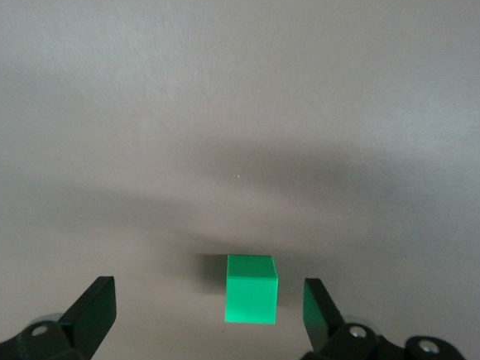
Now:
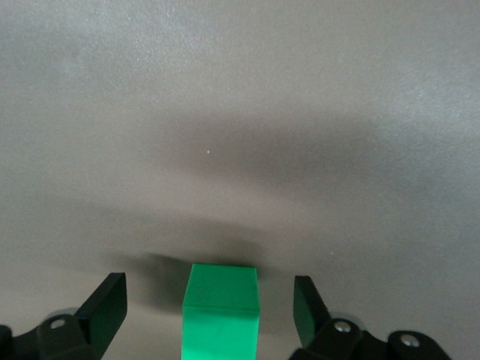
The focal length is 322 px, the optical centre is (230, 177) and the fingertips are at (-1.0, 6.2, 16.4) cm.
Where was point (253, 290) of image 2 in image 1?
[272, 269]
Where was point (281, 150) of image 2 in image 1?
[284, 167]
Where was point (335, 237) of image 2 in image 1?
[328, 232]
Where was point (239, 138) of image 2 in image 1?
[253, 158]
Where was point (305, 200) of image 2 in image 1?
[304, 206]
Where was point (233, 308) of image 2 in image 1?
[259, 279]
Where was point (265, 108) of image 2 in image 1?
[270, 135]
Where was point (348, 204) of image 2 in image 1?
[334, 209]
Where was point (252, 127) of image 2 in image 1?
[262, 149]
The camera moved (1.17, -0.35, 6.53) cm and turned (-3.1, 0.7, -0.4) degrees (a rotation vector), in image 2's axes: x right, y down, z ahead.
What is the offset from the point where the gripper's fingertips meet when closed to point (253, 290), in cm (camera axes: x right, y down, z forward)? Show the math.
Match in image 1: (272, 269)
Lens distortion: small
With the camera's turn undone = (272, 269) rotated by (3.1, -0.7, 0.4) degrees = (267, 251)
Shift in y = 251 - 290 = -39 px
Pixels from centre = 251 - 177 = 74 px
Depth = (focal length * move down - pixels from centre * move ahead) / shift = (322 * (-0.35) - 74 * 6.53) / (-39) = (-112.7 - 483.22) / (-39) = -595.92 / (-39) = 15.3 cm
Right of the camera = (x - centre x) * depth / focal length = (253 - 230) * 15.3 / 322 = 1.1 cm
Down from the camera = (y - centre y) * depth / focal length = (290 - 177) * 15.3 / 322 = 5.4 cm
From the fingertips = (right, down, depth) - fingertips = (1.1, 5.4, 15.3) - (-1.0, 6.2, 16.4) = (2.1, -0.8, -1.1) cm
Between the fingers? maybe
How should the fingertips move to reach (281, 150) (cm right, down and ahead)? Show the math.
Match in image 1: (284, 167)
Lens distortion: small
With the camera's turn undone = (284, 167) rotated by (3.1, -0.7, 0.4) degrees = (280, 150)
Shift in x = 280 - 281 = -1 px, too small to triangulate
Depth ≈ 14.9 cm
Right of the camera = (x - centre x) * depth / focal length = (281 - 230) * 14.9 / 322 = 2.4 cm
Down from the camera = (y - centre y) * depth / focal length = (150 - 177) * 14.9 / 322 = -1.2 cm
From the fingertips = (right, down, depth) - fingertips = (2.4, -1.2, 14.9) - (-1.0, 6.2, 16.4) = (3.4, -7.4, -1.5) cm
Between the fingers? no
